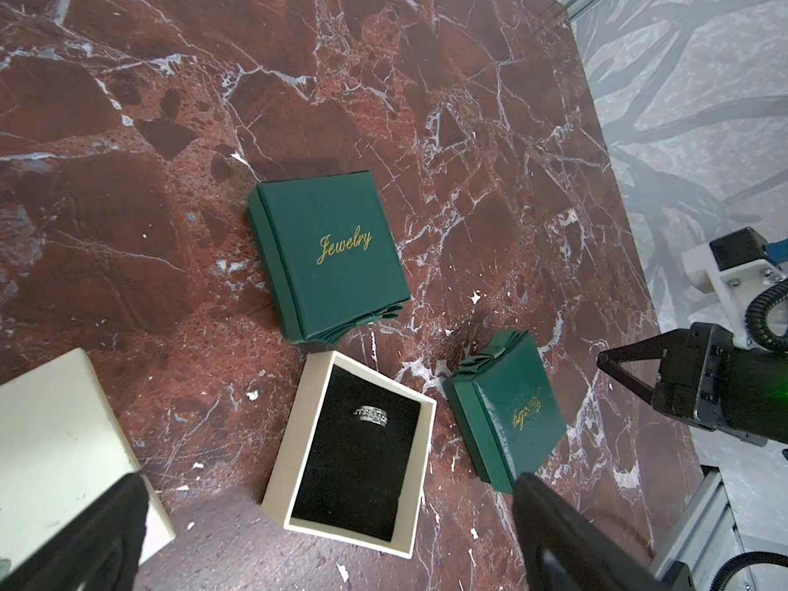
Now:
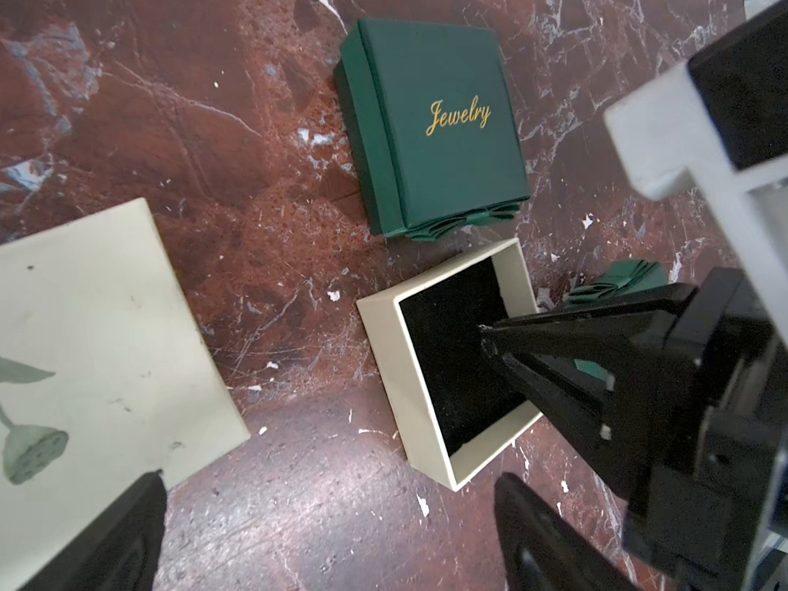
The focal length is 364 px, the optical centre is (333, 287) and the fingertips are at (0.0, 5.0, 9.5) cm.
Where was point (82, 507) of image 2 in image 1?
out of view
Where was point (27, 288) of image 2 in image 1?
out of view
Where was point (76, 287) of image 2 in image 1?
[20, 433]
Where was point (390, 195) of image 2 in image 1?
[290, 314]
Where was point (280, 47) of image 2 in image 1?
[199, 198]
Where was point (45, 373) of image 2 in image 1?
out of view
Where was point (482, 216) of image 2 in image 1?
[371, 319]
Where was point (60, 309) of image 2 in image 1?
[5, 453]
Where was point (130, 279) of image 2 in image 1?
[67, 417]
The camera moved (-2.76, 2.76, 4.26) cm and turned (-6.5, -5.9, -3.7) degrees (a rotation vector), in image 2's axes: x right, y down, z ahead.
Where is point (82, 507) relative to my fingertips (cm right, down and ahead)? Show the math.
Same point in image 1: out of view, so can't triangulate
Depth ~ 10.8 cm
Right of the camera ~ -7.5 cm
Down from the camera ~ 6.1 cm
From the fingertips = (right, down, depth) - fingertips = (-7.5, 6.1, 10.8) - (0.0, 5.0, 9.5) = (-7.5, 1.1, 1.3) cm
Would closing now pinch that exact spot? no
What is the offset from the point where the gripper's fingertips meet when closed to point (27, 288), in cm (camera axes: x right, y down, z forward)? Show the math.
Same point in image 1: out of view, so can't triangulate
Depth ~ 10.6 cm
Right of the camera = (x - centre x) * depth / focal length = (27 - 333) * 10.6 / 364 = -8.9 cm
Down from the camera = (y - centre y) * depth / focal length = (288 - 287) * 10.6 / 364 = 0.0 cm
From the fingertips = (right, down, depth) - fingertips = (-8.9, 0.0, 10.6) - (0.0, 5.0, 9.5) = (-8.9, -5.0, 1.1) cm
Would closing now pinch that exact spot? no
